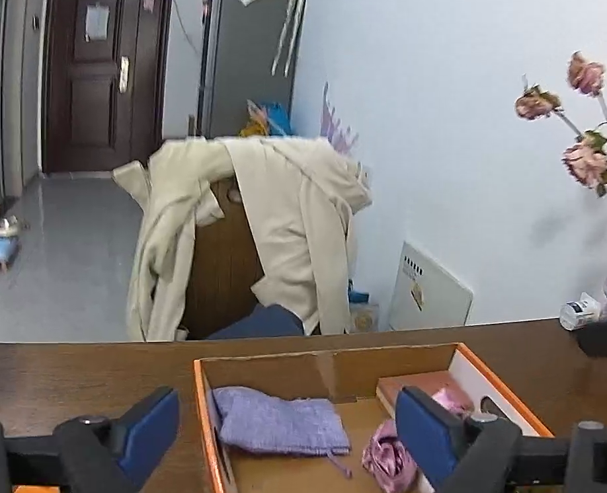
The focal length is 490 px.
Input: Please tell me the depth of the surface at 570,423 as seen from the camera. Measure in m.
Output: The surface at 570,423 is at a depth of 0.56 m.
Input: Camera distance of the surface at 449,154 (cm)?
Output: The camera sees the surface at 449,154 at a depth of 144 cm.
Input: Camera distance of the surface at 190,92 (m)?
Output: Relative to the camera, the surface at 190,92 sits at a depth of 4.44 m.
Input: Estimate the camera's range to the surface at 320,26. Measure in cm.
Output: Relative to the camera, the surface at 320,26 sits at a depth of 253 cm.
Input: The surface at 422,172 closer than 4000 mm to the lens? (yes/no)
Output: yes
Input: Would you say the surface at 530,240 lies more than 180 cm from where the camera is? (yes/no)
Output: no
